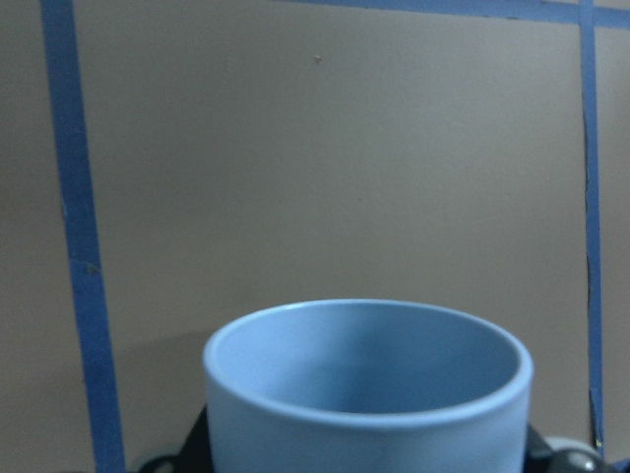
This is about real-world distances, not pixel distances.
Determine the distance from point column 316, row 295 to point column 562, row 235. ~13.1 cm
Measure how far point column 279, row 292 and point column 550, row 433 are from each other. My estimate is 16.4 cm.
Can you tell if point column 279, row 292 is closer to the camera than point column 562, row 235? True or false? true
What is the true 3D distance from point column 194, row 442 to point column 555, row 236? roughly 19.1 cm
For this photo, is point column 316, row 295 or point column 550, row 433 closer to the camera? The nearer one is point column 316, row 295.
